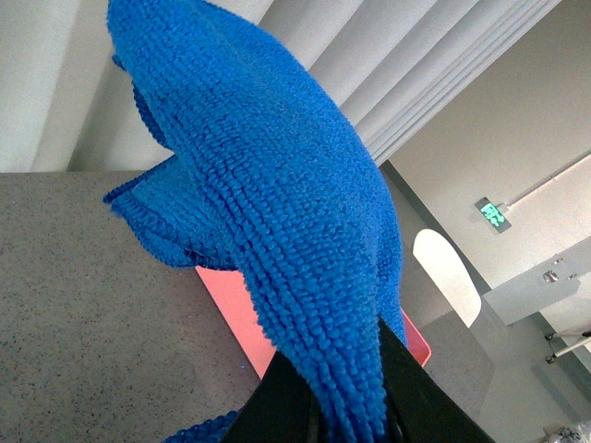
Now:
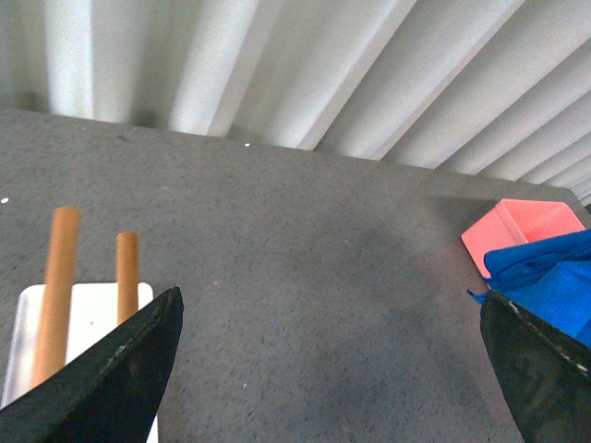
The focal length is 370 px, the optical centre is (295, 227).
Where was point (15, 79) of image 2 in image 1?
out of view
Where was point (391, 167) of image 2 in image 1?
[76, 182]
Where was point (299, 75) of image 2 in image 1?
out of view
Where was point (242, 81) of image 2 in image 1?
out of view
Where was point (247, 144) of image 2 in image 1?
out of view
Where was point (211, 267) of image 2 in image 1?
out of view
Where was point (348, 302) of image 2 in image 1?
out of view
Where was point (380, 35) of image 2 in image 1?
out of view
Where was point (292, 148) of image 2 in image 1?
out of view
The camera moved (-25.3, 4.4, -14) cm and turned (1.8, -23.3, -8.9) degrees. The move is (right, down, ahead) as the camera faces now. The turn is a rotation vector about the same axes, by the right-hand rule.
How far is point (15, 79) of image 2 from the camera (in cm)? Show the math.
In image 1: out of view, so can't triangulate
Depth by eye ≈ 42.2 cm
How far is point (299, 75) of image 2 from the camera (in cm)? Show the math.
In image 1: out of view, so can't triangulate
Depth by eye ≈ 50.9 cm
